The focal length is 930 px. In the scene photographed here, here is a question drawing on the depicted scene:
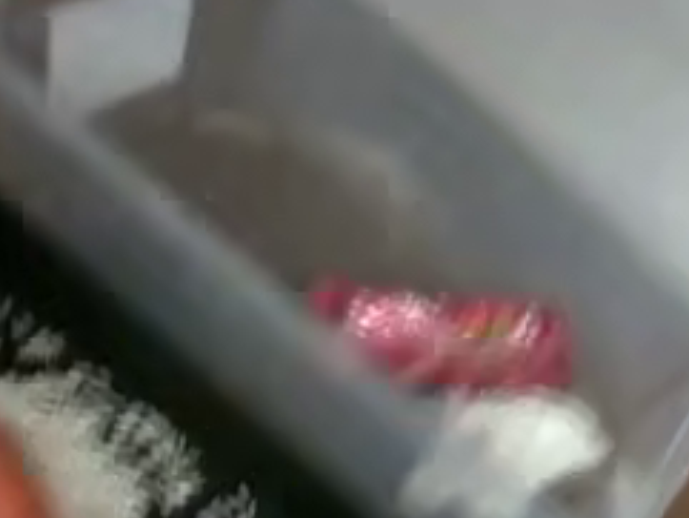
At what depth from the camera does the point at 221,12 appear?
0.517 metres

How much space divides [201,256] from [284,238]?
5.85 inches

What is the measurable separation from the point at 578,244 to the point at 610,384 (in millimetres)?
110

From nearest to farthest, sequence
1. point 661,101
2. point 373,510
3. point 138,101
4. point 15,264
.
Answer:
point 373,510, point 15,264, point 138,101, point 661,101

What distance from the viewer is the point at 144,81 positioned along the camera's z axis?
485 mm

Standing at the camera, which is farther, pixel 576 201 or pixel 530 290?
pixel 576 201

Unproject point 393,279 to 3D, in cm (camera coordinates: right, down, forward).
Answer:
(2.7, 1.1, 49.7)

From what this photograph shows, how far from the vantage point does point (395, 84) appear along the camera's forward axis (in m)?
0.610

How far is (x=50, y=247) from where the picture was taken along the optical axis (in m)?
0.397

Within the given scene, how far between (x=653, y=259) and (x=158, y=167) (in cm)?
30.1

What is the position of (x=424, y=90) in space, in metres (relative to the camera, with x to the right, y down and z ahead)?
(0.054, -0.108, 0.615)

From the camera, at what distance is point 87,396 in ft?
1.308

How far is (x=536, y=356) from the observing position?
0.463 meters

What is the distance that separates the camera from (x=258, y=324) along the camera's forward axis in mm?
346

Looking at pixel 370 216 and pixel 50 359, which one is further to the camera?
pixel 370 216

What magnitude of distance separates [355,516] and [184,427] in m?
0.079

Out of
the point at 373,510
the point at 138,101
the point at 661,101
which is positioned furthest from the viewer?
the point at 661,101

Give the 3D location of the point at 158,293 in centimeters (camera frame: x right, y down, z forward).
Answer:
(-6.7, 1.4, 37.6)

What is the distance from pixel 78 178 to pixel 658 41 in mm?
340

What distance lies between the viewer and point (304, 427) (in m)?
0.368

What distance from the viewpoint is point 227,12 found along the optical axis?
0.520m

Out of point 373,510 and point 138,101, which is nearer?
point 373,510

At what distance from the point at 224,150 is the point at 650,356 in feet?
0.856
